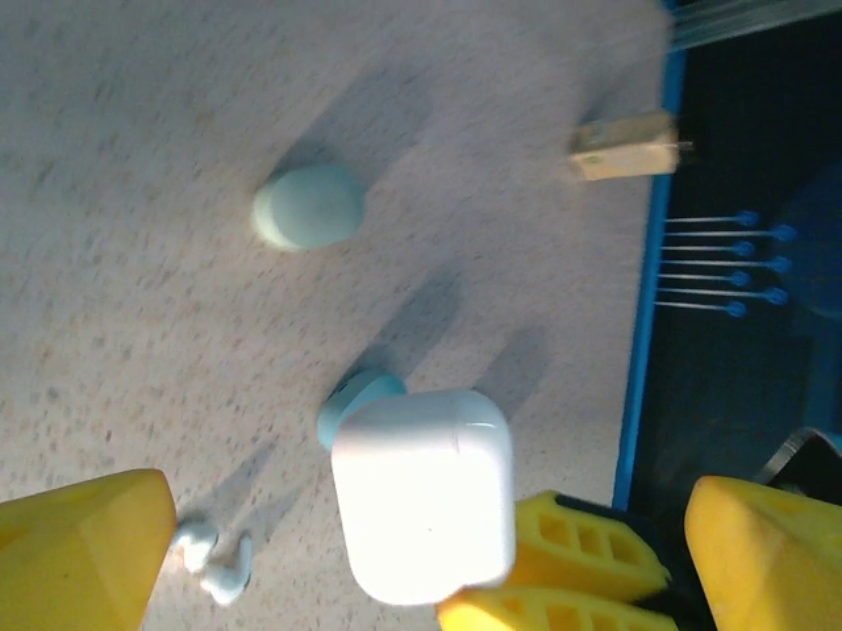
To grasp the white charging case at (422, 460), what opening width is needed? I'd say 4.1 centimetres.
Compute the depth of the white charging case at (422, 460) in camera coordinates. I'd say 11.6 centimetres.
